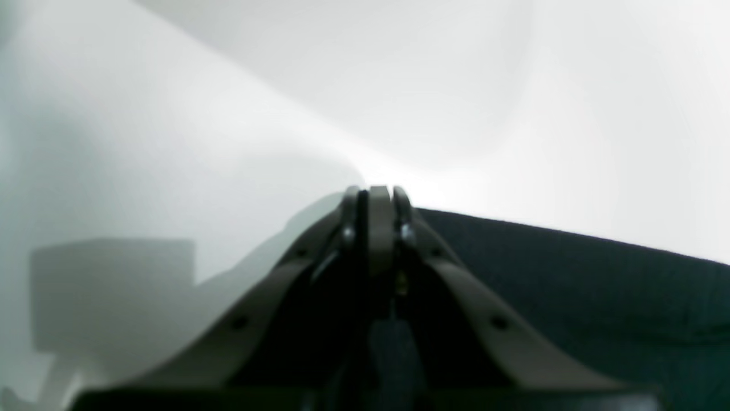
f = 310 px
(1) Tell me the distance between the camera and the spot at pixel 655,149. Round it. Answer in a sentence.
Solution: Its depth is about 15 cm.
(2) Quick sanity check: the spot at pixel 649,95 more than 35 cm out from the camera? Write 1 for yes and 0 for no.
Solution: 0
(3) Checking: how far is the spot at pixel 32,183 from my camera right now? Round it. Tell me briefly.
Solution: About 10 cm.
